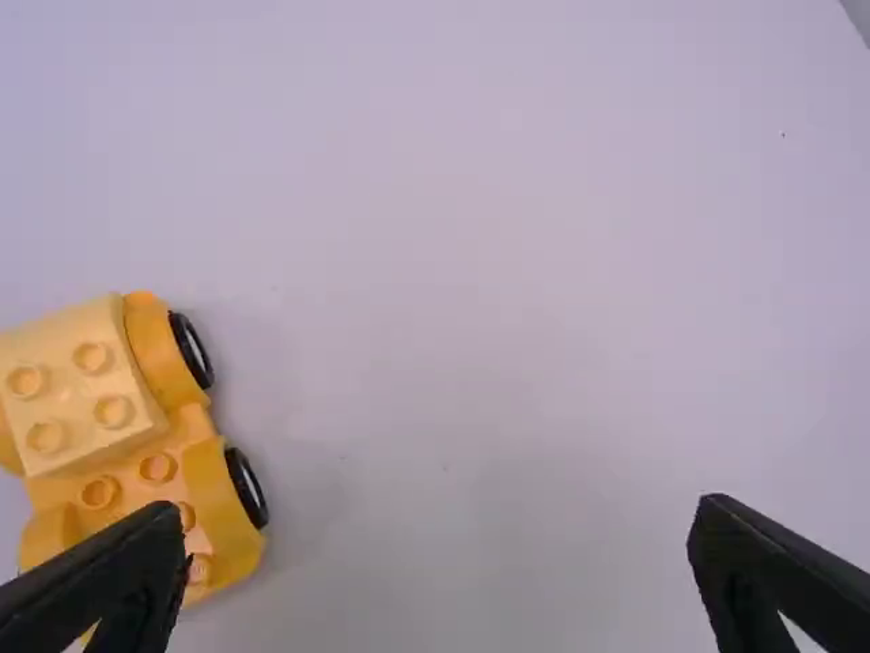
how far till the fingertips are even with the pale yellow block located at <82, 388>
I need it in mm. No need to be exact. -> 52
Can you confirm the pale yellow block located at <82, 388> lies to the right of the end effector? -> No
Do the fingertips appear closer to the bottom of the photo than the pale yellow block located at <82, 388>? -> Yes
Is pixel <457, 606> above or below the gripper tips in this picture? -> Below
